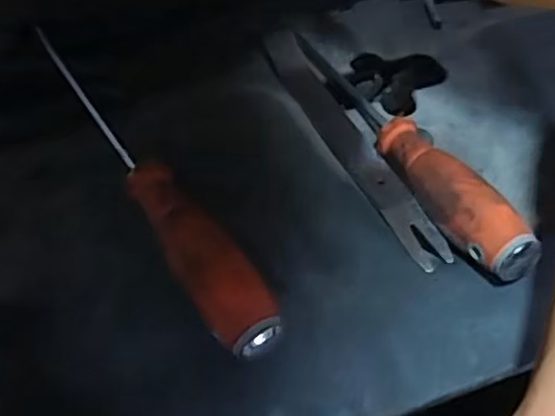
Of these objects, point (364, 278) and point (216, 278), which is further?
point (364, 278)

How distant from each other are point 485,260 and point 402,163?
0.08m

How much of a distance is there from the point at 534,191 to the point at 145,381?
0.780 ft

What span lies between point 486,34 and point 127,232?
28.0cm

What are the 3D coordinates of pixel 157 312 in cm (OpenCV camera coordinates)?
(-5.7, 5.0, 31.7)

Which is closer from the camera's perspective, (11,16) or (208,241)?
(208,241)

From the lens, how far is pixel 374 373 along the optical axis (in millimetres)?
304

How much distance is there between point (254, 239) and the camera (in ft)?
1.11

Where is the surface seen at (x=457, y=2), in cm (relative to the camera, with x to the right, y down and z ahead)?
(13.2, -15.0, 47.7)

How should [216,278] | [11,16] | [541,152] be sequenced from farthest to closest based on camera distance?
1. [11,16]
2. [541,152]
3. [216,278]

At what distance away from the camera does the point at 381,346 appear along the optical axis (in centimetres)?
31.0

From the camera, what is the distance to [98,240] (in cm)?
33.8

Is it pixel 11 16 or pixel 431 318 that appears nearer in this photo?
pixel 431 318

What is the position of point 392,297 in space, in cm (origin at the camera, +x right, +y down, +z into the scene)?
(5.7, 4.4, 32.4)

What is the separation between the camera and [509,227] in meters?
0.31

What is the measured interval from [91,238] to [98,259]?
0.045 feet

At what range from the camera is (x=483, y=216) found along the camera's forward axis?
31.3 cm

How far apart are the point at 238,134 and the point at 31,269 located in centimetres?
13.8

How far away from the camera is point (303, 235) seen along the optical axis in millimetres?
344

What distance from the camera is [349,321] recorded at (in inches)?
12.50

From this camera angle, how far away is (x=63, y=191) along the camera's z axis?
0.36 m

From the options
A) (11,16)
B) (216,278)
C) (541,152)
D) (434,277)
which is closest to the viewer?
(216,278)

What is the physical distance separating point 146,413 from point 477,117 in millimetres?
263
